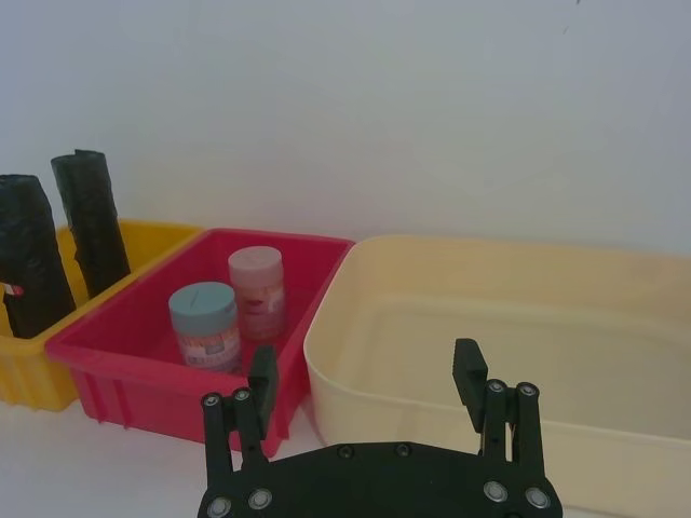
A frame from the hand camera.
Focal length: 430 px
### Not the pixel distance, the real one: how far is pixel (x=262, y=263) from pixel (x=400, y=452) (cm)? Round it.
28 cm

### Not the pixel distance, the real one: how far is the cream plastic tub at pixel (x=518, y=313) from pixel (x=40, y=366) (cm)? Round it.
43 cm

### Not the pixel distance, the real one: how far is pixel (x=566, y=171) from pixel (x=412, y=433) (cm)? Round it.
34 cm

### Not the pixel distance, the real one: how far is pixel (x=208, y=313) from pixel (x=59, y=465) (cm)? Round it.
14 cm

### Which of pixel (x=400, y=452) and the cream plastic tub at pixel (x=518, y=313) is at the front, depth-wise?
pixel (x=400, y=452)

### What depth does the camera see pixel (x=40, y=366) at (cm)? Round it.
30 cm

